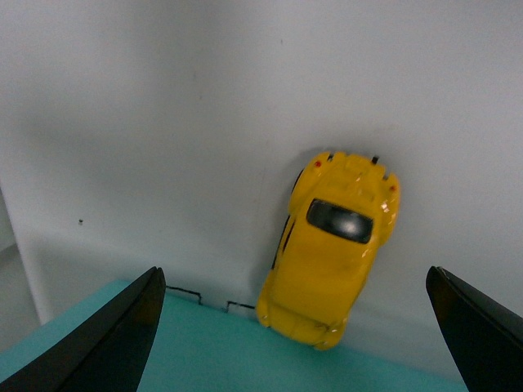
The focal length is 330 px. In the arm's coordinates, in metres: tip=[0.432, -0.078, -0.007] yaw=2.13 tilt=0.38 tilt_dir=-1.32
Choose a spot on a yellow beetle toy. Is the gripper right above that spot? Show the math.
Yellow beetle toy: at (331, 254)
Going straight down, the gripper lands at: (309, 229)
Offset right in the image ≈ 0.010 m
Offset up in the image ≈ -0.007 m
Image right, in the arm's axes = (cos(yaw), sin(yaw)) = (cos(2.13), sin(2.13)) = (-0.531, 0.848)
Image up, in the arm's axes = (-sin(yaw), cos(yaw)) = (-0.848, -0.531)
Move = offset right × image right + offset up × image up = 0.010 × (-0.531, 0.848) + (-0.007) × (-0.848, -0.531) = (0.001, 0.012) m
Target = tip + move = (0.432, -0.078) + (0.001, 0.012) = (0.433, -0.066) m
Distance to move = √(0.001² + 0.012²) = 0.012 m
Lined up (within 0.02 m)? 0.012 < 0.02, so yes
